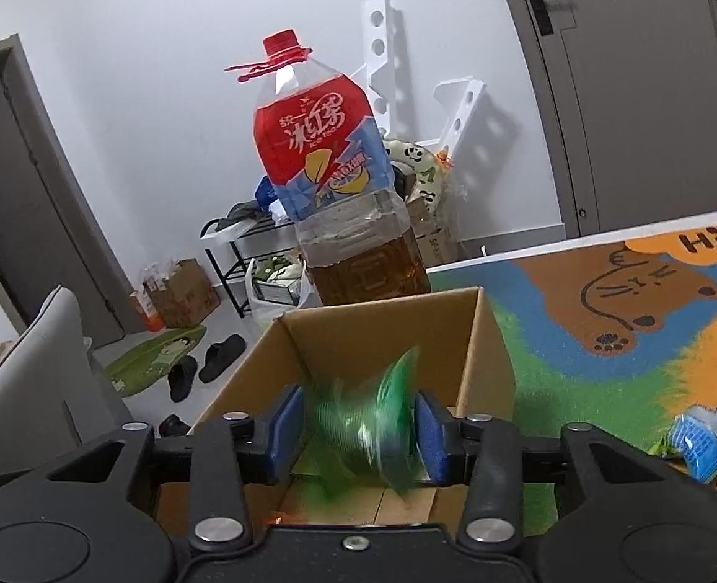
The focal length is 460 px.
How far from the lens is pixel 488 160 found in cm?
176.8

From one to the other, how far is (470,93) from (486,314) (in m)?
1.508

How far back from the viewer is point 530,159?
1713 millimetres

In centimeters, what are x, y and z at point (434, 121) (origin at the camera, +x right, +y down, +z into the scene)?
(30.4, -67.2, 174.1)

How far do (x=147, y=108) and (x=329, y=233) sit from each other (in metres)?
2.118

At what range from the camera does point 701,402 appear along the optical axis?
23.7 centimetres

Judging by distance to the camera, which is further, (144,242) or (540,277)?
(144,242)

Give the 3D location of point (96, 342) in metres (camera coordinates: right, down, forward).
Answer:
(-1.757, 0.344, 2.744)

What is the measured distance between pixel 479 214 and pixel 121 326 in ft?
7.320

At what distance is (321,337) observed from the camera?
33.0 cm

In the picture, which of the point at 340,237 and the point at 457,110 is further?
the point at 457,110

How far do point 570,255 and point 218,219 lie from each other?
199.2 centimetres

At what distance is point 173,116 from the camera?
2.022 metres

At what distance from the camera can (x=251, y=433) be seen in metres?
0.100

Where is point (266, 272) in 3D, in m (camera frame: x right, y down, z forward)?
(-0.375, -0.077, 1.859)

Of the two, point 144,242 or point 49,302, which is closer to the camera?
point 49,302

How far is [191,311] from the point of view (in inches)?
95.23

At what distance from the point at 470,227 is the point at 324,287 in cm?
162.0

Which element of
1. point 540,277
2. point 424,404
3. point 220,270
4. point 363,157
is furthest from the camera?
point 220,270

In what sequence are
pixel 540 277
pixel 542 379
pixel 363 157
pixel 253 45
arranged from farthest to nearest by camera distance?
pixel 253 45 > pixel 540 277 > pixel 363 157 > pixel 542 379

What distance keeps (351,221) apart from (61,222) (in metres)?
2.629

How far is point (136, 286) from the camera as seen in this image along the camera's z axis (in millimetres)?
2592

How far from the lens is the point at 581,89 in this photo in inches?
58.90
